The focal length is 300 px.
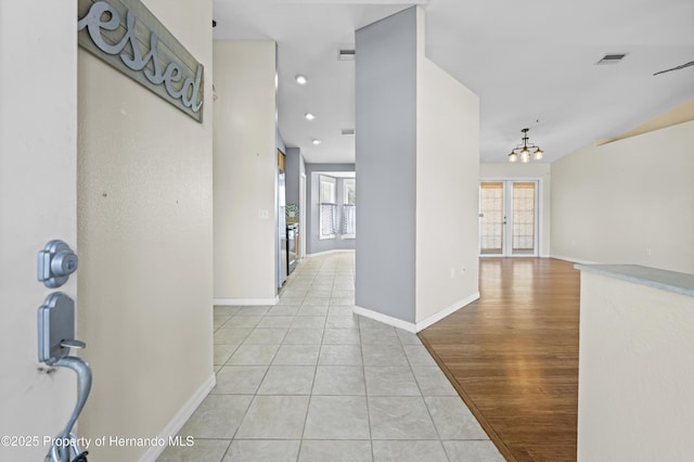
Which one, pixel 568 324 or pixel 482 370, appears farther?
pixel 568 324

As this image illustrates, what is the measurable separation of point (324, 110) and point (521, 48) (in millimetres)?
3010

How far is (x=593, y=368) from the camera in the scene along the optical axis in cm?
108

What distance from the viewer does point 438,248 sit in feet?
10.5

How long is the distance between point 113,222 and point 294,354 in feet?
5.51

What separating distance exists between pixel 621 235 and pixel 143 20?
26.5 ft

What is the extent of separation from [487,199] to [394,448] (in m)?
8.05

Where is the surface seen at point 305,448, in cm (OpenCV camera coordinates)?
(-20, 103, 142)

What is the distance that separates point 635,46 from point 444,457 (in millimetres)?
4957

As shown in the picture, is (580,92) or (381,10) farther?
(580,92)

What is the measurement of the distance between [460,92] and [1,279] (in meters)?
4.04

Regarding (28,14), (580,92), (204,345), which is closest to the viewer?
(28,14)

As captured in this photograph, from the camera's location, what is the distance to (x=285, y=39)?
3486mm

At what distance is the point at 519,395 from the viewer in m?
1.85

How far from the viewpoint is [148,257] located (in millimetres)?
1310

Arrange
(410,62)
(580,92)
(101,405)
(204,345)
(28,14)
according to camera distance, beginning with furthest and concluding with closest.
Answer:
(580,92), (410,62), (204,345), (101,405), (28,14)

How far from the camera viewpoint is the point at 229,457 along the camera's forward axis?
53.7 inches

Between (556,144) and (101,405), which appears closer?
(101,405)

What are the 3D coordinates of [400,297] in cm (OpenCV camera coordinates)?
(53, 66, 294)

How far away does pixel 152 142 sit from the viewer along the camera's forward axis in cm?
134

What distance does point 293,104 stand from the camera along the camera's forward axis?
5.14 m

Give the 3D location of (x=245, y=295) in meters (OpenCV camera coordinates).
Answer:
(-1.26, 0.80, 3.72)

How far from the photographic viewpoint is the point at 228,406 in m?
1.73
